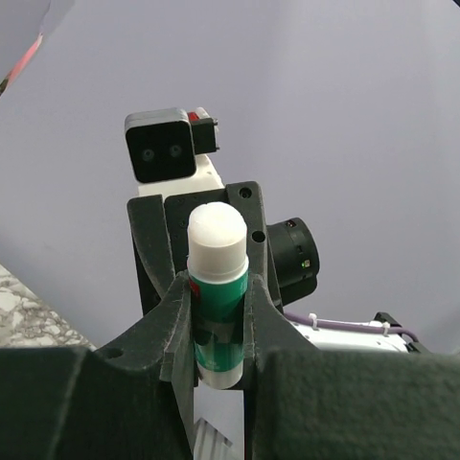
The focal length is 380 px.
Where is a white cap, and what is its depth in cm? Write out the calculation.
Position in the image: (216, 227)
Opposite edges: (218, 202), (218, 282)
Apparent size = 282 − 202 = 80 px
Real size ≈ 2.4 cm
Depth = focal length × real size ÷ apparent size = 380 × 2.4 ÷ 80 = 11.4 cm
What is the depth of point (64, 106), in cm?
73.7
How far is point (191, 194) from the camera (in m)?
0.24
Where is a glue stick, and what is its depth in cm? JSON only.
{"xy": [218, 263], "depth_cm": 11.0}
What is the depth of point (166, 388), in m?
0.08
